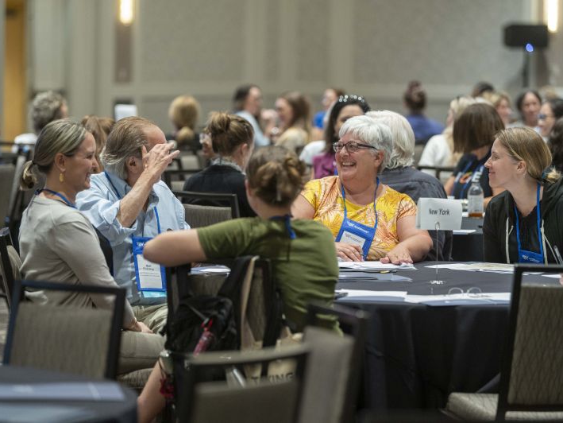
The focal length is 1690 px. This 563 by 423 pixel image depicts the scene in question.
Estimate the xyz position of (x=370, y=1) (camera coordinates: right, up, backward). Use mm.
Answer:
(1196, 2813, -22729)

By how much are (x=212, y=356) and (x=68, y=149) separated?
1.42 metres

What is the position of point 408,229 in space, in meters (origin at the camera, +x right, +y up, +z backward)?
(0.53, -0.07, -7.08)

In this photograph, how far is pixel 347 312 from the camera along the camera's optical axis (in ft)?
13.6

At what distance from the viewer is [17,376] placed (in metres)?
3.96

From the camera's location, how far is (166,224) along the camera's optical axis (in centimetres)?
676

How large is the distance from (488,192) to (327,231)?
17.4 ft

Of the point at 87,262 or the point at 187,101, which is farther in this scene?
the point at 187,101

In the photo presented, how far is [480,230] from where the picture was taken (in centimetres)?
850

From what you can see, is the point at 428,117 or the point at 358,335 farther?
the point at 428,117

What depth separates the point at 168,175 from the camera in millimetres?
9642

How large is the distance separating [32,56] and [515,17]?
22.1 feet

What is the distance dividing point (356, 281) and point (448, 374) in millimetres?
633

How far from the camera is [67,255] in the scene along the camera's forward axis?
5531 mm

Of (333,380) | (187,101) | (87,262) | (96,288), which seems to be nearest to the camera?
(333,380)

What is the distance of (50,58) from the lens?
72.2ft

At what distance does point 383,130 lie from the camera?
7.33m

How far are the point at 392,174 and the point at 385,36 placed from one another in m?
14.7

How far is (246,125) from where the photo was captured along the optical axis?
29.4 ft

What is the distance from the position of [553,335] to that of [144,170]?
7.38 feet

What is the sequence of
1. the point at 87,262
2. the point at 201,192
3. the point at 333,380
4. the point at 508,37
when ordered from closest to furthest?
the point at 333,380
the point at 87,262
the point at 201,192
the point at 508,37

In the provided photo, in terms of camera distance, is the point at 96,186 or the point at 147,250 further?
the point at 96,186

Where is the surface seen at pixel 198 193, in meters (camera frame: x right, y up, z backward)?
(-0.40, 0.09, -8.19)
